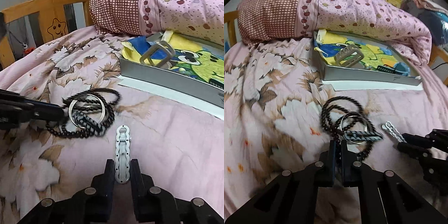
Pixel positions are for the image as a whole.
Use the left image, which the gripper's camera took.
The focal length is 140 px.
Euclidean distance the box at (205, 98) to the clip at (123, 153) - 5.8 in.
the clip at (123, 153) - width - 0.5 in.
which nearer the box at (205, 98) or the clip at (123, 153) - The clip.
